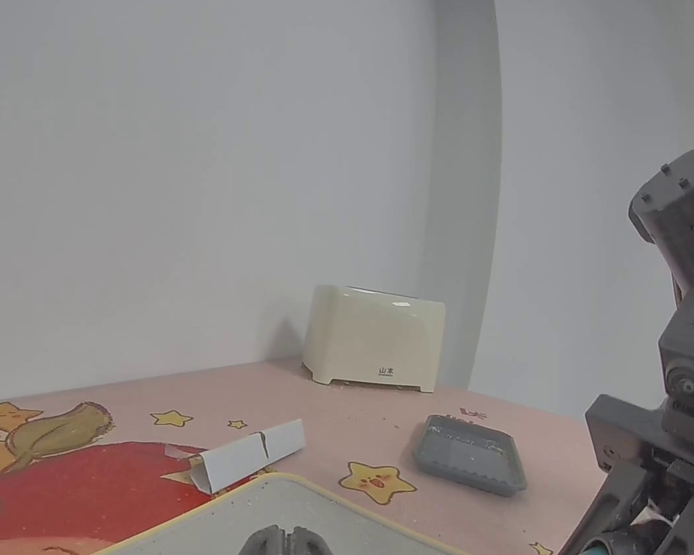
The camera sees the surface at (560,232) at a depth of 1084 millimeters.
In this photo, of the surface at (418,302) and the surface at (185,51), the more distant one is the surface at (418,302).
Of the surface at (166,93) and the surface at (3,114), the one with the larger depth is the surface at (166,93).
The camera is separated from the surface at (568,204) by 1069 millimeters.
